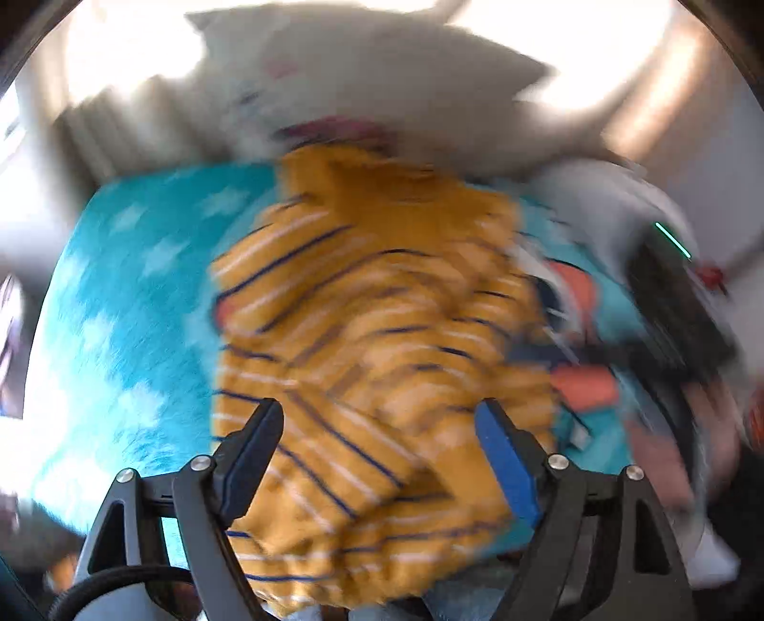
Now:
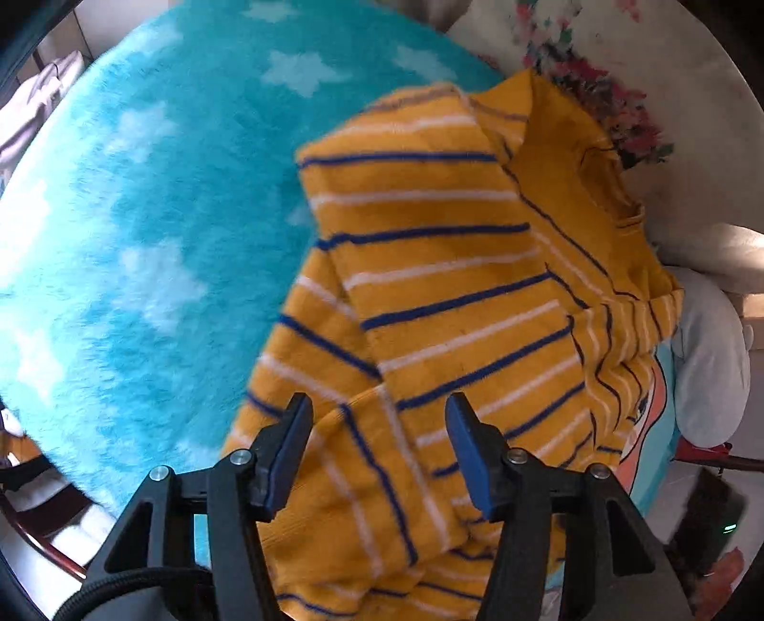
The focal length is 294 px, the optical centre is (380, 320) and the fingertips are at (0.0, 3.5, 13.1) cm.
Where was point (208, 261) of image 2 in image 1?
[162, 382]
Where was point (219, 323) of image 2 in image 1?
[179, 409]
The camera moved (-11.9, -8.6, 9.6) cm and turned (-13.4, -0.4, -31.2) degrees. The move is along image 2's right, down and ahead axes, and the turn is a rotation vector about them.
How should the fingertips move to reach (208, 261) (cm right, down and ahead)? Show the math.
Match in image 1: (162, 382)
Lens distortion: too large to triangulate
Estimated depth ~ 14.8 cm
Right of the camera ~ -10.0 cm
Down from the camera ~ -3.5 cm
From the fingertips = (right, down, depth) - fingertips = (-10.0, -3.5, 14.8) - (0.0, 3.5, 13.1) = (-10.0, -7.0, 1.7) cm
Between the fingers? no
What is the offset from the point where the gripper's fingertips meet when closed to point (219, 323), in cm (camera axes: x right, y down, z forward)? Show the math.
Match in image 1: (179, 409)
Lens distortion: too large to triangulate
Estimated depth ~ 15.0 cm
Right of the camera ~ -9.2 cm
Down from the camera ~ 0.2 cm
From the fingertips = (right, down, depth) - fingertips = (-9.2, 0.2, 15.0) - (0.0, 3.5, 13.1) = (-9.2, -3.3, 1.9) cm
Between the fingers? no
